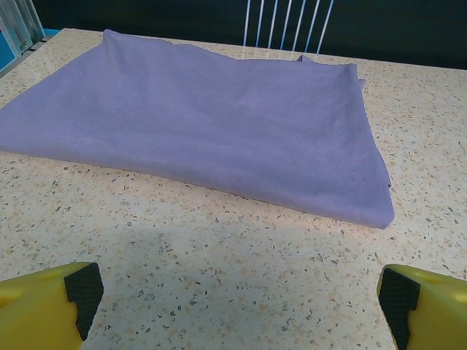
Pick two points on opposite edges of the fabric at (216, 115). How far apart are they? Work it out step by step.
Real span ≈ 30.4 cm
Edges: (43, 80), (376, 148)
Apparent span = √((376 − 43)² + (148 − 80)²) = 340 px
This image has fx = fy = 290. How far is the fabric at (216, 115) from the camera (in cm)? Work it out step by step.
Depth = focal length × real span ÷ apparent span = 290 × 30.4 ÷ 340 = 25.9 cm
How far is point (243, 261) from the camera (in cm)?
18.1
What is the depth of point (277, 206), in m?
0.213
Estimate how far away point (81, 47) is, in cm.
36.3
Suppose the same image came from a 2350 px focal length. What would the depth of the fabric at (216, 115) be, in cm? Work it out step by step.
Depth = focal length × real span ÷ apparent span = 2350 × 30.4 ÷ 340 = 210.1 cm
